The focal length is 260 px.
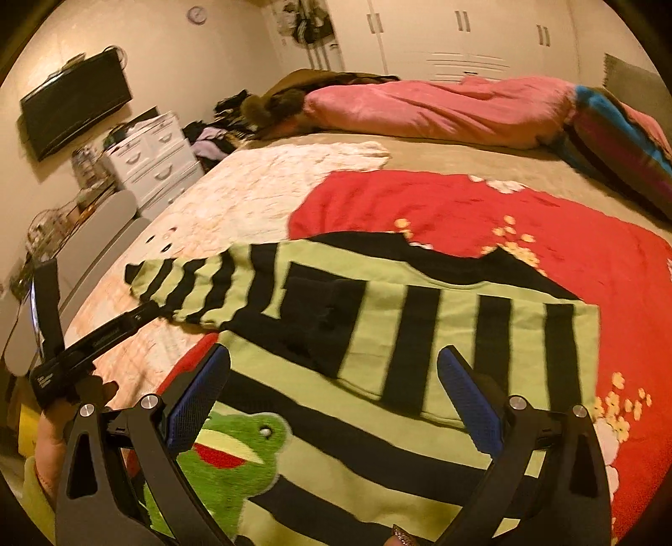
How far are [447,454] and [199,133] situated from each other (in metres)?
1.987

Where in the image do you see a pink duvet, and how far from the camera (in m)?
[441,109], 0.559 m

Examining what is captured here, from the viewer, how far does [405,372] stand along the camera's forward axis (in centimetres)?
22.6

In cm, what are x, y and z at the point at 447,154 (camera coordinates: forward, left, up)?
(55.4, -28.6, 30.7)

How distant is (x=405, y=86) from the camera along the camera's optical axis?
65.7cm

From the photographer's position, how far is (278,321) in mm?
292

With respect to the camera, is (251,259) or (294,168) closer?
(251,259)

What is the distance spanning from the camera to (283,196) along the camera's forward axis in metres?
0.532

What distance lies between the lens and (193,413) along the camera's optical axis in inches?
2.78

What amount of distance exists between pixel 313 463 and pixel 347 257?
9.81 inches

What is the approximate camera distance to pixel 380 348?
0.795 feet

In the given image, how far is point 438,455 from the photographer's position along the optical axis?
6.44 inches

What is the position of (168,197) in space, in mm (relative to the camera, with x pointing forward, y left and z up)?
(1301, 1022, 484)

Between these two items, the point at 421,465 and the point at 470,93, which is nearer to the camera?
the point at 421,465

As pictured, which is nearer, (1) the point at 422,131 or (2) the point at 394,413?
(2) the point at 394,413

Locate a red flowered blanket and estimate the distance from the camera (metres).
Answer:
(504,218), 0.333 metres

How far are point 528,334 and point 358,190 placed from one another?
1.164 ft

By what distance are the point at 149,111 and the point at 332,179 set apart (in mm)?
1599

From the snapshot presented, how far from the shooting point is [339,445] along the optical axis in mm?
184
